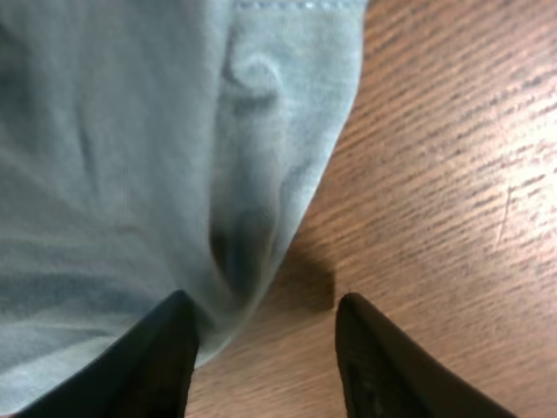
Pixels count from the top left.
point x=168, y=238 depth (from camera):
9.0 cm
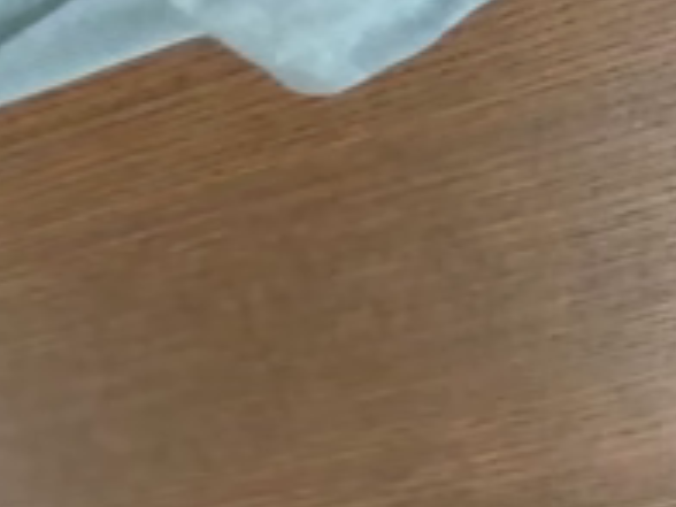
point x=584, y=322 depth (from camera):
24.8 cm
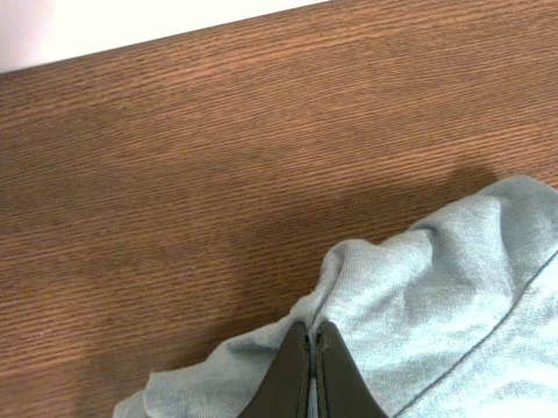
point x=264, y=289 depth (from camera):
17.8 cm
